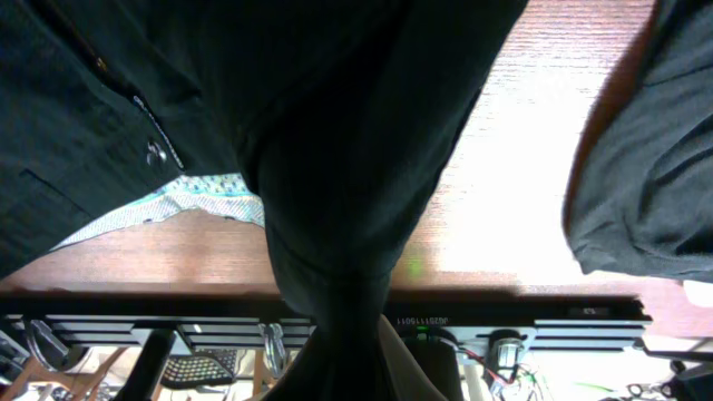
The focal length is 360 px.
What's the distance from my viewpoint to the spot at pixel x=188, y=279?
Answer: 325 millimeters, roughly.
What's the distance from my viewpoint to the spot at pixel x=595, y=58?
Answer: 188 millimeters, roughly.
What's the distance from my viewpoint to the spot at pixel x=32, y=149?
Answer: 238 millimeters, roughly.
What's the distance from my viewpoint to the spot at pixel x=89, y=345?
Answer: 372 millimeters, roughly.
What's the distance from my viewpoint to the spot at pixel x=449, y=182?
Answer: 244 millimeters, roughly.
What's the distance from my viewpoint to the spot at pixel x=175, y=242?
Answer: 295 millimeters, roughly.
